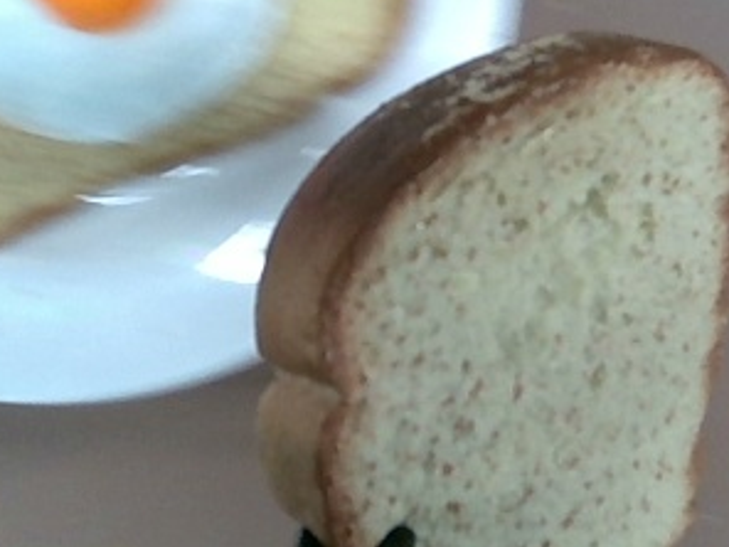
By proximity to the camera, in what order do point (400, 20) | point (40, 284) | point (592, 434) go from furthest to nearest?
point (40, 284), point (400, 20), point (592, 434)

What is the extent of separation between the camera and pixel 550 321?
0.549ft

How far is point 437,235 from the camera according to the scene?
0.459ft

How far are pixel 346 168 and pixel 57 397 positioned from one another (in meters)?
0.165

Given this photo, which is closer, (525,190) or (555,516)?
(525,190)

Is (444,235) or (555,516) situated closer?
(444,235)

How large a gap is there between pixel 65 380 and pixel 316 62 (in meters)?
0.113

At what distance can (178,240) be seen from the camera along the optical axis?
276 mm

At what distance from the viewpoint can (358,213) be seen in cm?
13.2

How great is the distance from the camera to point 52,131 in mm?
238

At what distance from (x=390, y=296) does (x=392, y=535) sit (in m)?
0.041

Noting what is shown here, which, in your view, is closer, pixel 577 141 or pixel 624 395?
pixel 577 141

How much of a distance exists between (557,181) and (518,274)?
0.017 metres

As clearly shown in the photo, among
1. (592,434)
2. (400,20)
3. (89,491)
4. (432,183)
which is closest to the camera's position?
(432,183)

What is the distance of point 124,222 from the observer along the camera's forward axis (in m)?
0.274

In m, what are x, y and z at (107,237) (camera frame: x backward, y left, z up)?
(-0.273, 0.072, 0.010)

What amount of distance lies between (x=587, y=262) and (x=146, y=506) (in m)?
0.214

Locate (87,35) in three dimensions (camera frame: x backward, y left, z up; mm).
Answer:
(-223, 64, 55)

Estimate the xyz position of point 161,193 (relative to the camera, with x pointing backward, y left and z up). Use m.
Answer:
(-0.273, 0.057, 0.023)

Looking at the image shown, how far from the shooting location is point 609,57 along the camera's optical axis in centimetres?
15.3

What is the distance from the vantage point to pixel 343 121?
0.884 ft

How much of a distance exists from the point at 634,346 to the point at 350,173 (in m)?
0.082

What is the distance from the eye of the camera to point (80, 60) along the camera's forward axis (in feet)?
0.742
